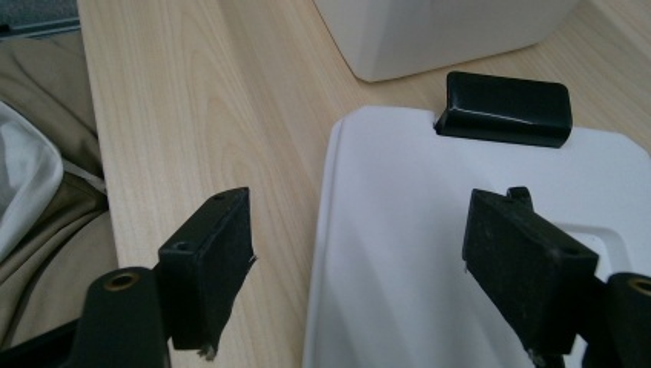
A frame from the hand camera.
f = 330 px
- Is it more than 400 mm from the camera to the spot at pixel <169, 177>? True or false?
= false
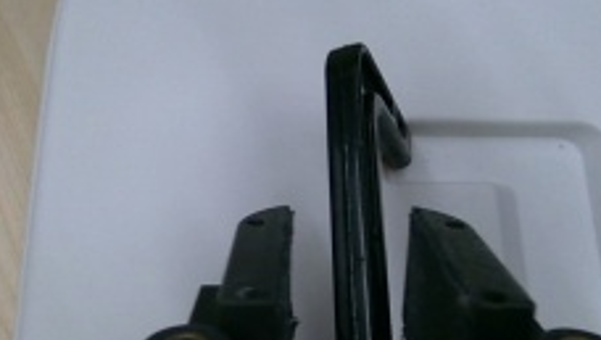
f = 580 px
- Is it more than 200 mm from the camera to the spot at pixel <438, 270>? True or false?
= false
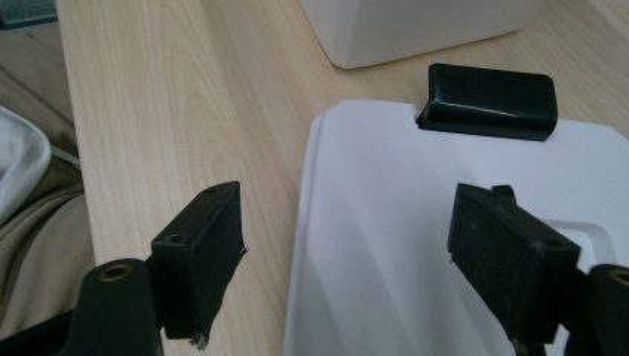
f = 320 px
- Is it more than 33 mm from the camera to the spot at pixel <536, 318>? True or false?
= true
